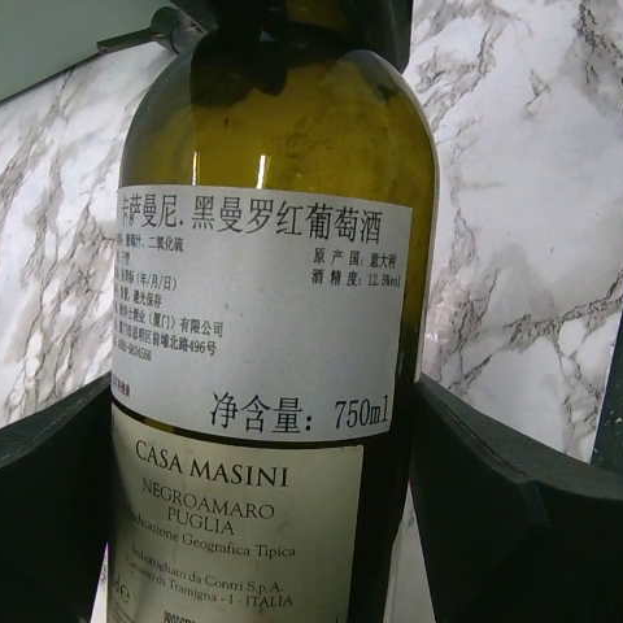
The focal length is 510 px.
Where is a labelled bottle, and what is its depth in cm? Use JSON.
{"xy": [277, 197], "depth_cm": 9.0}
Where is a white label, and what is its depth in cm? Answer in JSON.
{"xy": [260, 297], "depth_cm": 9.1}
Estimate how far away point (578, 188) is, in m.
0.250
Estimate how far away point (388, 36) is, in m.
0.117
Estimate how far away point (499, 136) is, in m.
0.278
